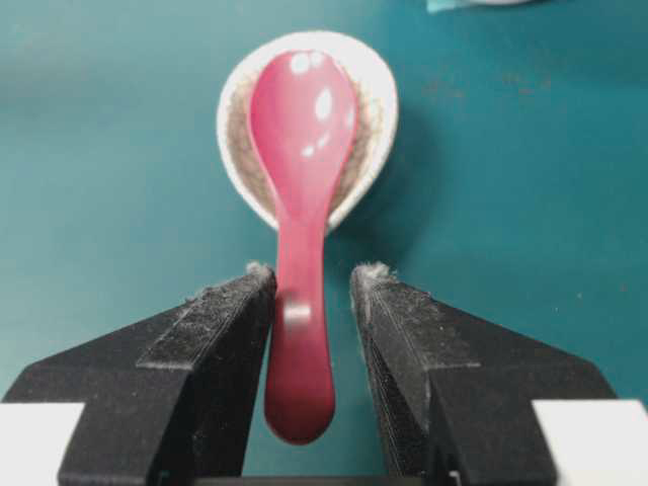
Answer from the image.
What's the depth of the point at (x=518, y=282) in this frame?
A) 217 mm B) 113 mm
A)
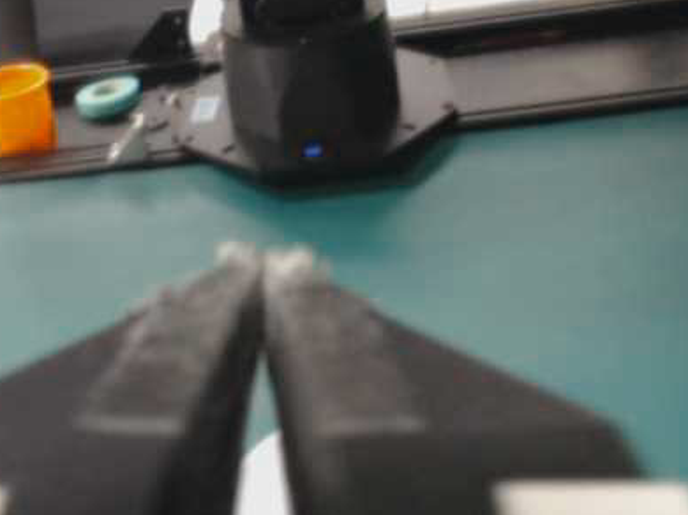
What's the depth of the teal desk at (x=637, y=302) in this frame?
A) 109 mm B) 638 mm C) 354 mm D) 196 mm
B)
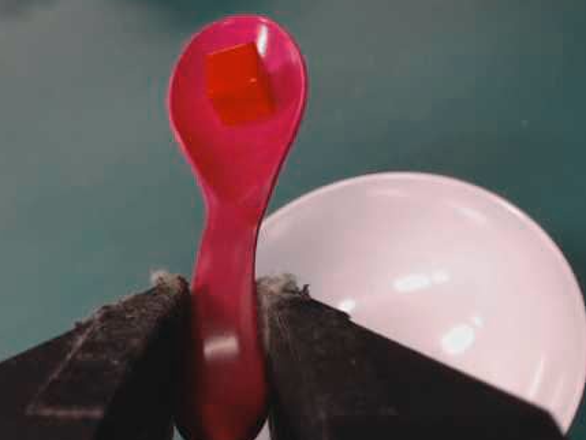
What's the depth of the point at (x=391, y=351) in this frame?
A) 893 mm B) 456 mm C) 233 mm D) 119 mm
D)
